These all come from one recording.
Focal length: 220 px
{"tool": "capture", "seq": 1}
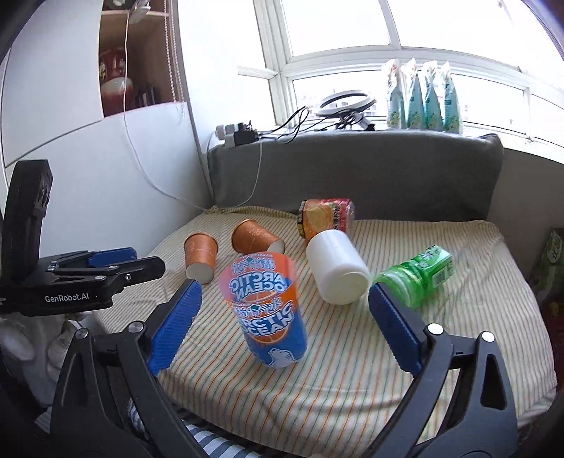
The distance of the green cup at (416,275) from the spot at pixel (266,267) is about 17.1 cm.
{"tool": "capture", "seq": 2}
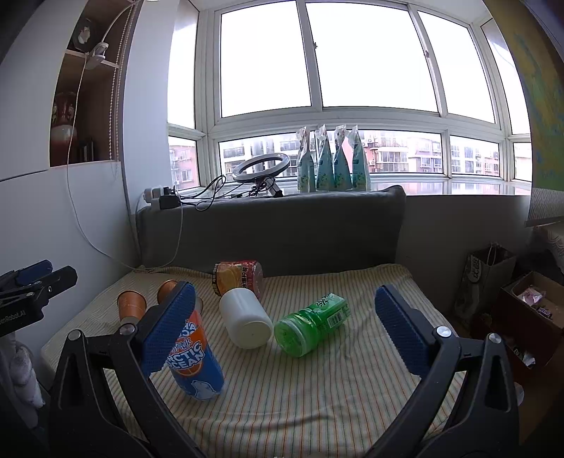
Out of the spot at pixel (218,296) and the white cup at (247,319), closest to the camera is the white cup at (247,319).
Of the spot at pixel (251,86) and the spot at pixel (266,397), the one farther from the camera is the spot at pixel (251,86).
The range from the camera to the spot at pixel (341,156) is 67.0 cm.
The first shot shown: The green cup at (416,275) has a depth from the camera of 21.0 cm.
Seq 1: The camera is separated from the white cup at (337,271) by 24.5 cm.
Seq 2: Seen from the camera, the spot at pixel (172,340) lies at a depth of 7.6 cm.
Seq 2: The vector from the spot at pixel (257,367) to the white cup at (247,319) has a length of 7.5 cm.
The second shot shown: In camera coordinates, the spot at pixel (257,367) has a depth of 25.8 cm.
